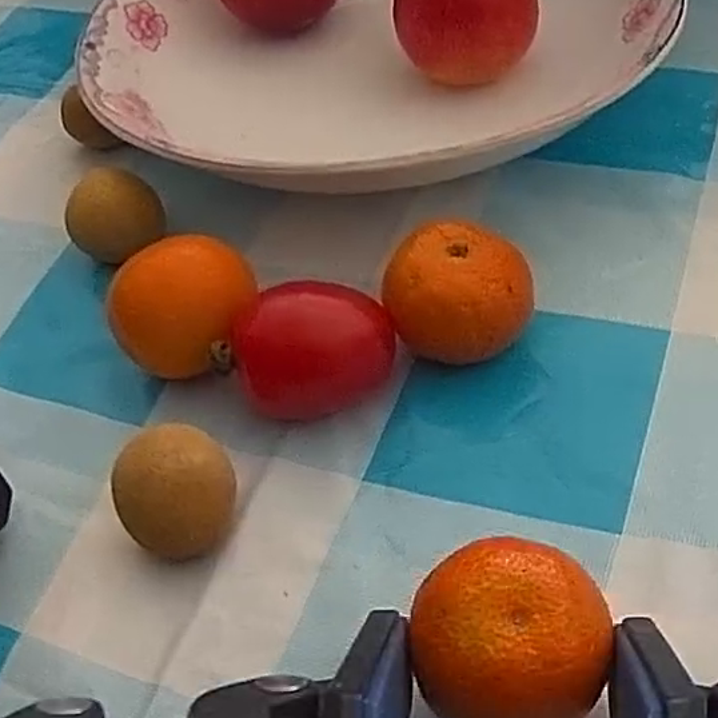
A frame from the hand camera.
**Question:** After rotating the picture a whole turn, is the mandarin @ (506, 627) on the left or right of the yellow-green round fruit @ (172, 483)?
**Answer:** right

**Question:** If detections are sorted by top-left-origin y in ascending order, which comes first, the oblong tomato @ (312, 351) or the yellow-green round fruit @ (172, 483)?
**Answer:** the oblong tomato

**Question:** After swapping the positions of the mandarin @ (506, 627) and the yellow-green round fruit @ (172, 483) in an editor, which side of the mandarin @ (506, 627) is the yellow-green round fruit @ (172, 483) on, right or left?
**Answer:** right

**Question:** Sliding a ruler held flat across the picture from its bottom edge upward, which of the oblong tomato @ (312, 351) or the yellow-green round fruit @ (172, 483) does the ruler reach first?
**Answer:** the yellow-green round fruit

